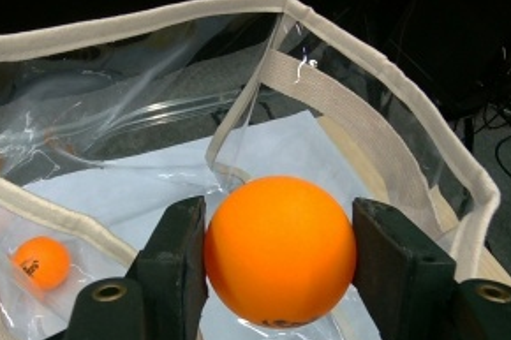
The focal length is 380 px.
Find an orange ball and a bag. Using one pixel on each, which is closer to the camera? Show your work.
Orange ball: at (41, 254), depth ≈ 27.9 cm
Bag: at (55, 129), depth ≈ 21.8 cm
Depths: 21.8 < 27.9
Closer: bag
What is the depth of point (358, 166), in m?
0.429
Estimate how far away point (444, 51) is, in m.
1.338
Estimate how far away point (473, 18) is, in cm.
121.8
